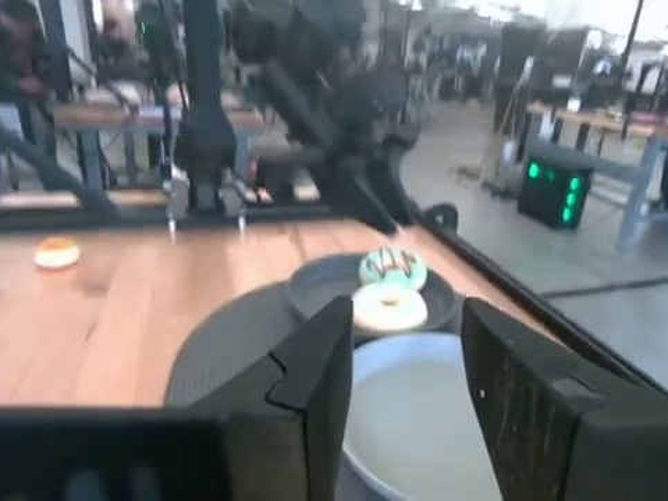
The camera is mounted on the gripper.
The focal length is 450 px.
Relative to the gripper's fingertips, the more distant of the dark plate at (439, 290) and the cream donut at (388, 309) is the dark plate.
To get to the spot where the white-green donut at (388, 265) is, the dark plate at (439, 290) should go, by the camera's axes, 0.060 metres to the left, 0.030 metres up and 0.007 metres forward.
